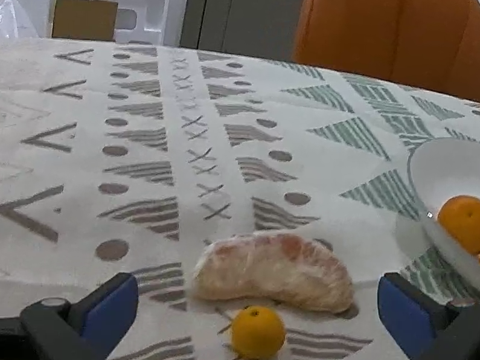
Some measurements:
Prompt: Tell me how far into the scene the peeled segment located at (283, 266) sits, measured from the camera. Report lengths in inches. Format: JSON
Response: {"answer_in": 9.3}

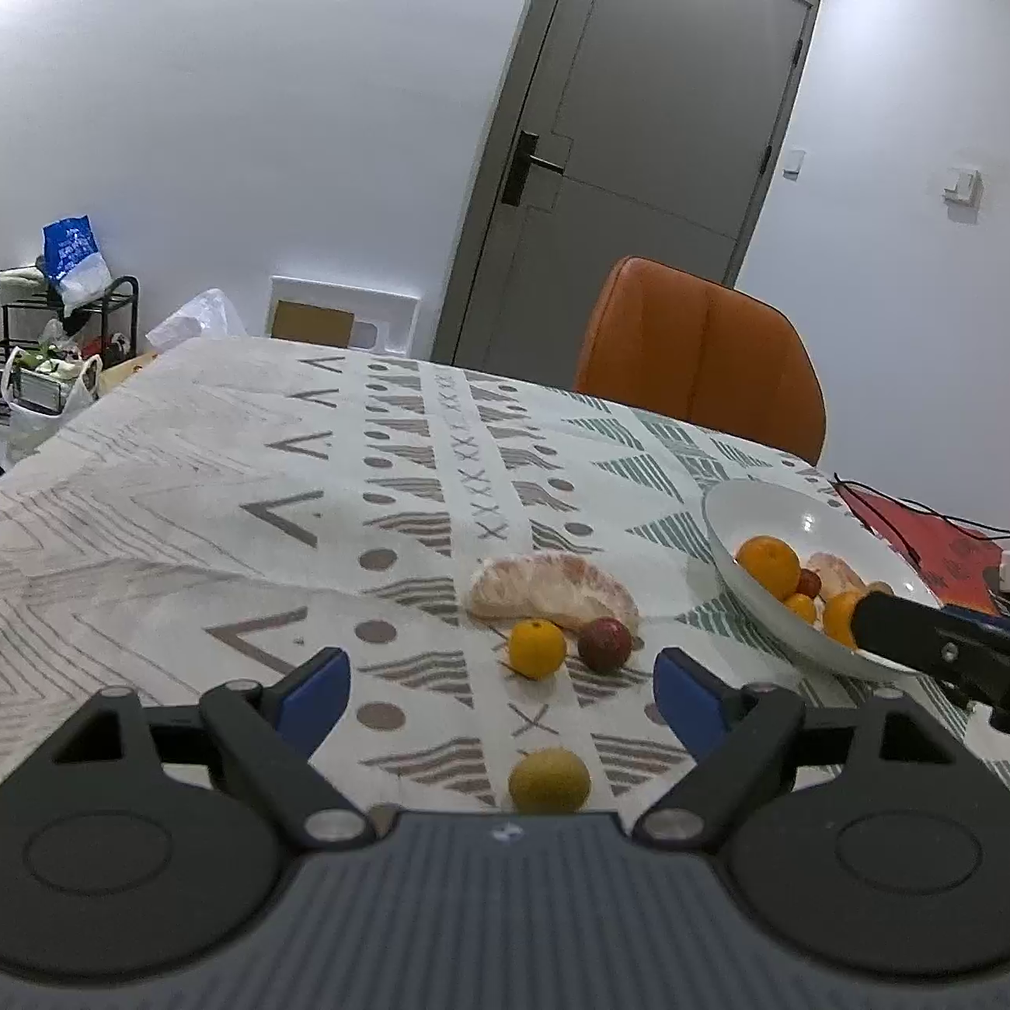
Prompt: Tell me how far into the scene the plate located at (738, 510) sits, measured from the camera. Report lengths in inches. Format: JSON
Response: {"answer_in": 15.3}

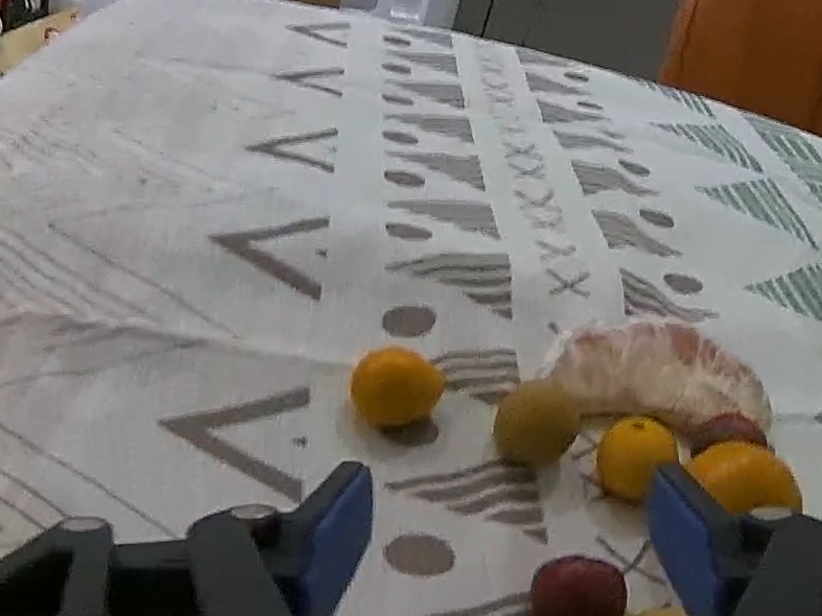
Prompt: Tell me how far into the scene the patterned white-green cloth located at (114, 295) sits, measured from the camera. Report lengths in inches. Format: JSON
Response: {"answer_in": 9.1}

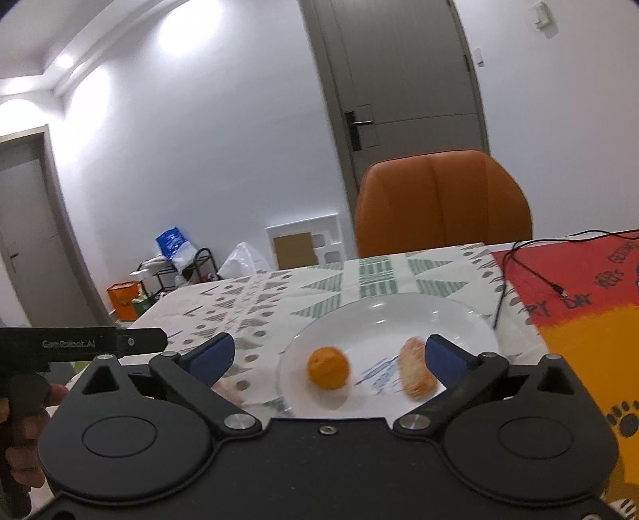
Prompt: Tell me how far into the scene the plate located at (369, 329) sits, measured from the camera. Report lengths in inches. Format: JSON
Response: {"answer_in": 13.0}

